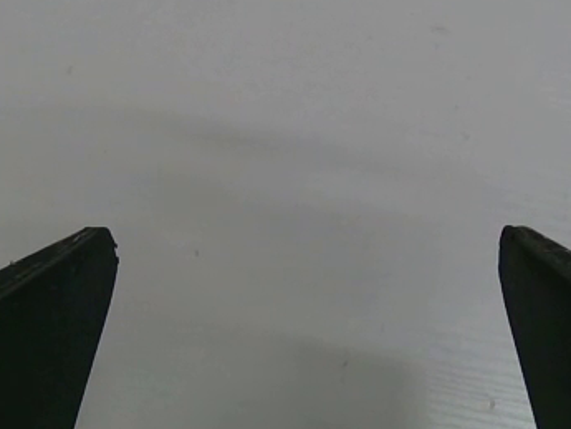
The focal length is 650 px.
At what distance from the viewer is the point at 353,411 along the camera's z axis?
20.0 centimetres

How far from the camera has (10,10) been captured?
283 mm

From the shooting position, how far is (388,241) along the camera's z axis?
22.4cm

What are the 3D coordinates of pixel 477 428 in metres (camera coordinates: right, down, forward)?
(0.058, 0.064, 0.195)

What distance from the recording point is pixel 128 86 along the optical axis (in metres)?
0.261

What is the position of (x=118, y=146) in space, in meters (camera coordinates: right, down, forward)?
(-0.063, -0.026, 0.248)

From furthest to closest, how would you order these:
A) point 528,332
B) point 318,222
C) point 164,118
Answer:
point 164,118, point 318,222, point 528,332

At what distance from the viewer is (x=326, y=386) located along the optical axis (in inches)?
8.01

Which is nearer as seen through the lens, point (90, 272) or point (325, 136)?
point (90, 272)

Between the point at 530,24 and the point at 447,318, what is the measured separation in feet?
0.452

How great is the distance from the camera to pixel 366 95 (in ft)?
0.830

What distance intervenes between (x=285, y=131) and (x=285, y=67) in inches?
1.26

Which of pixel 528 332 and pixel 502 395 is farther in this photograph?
pixel 502 395

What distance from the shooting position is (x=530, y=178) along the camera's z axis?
9.14 inches

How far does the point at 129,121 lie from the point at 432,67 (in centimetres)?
12.3

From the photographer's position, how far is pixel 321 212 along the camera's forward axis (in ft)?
0.756

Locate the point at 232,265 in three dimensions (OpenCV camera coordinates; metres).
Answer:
(-0.018, 0.017, 0.223)

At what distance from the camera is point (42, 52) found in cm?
27.1

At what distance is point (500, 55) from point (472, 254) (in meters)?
0.092

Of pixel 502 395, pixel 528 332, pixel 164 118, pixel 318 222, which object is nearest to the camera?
pixel 528 332

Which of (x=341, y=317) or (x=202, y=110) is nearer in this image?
(x=341, y=317)

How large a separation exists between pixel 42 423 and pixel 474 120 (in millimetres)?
186

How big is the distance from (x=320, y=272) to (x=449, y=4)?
137 millimetres
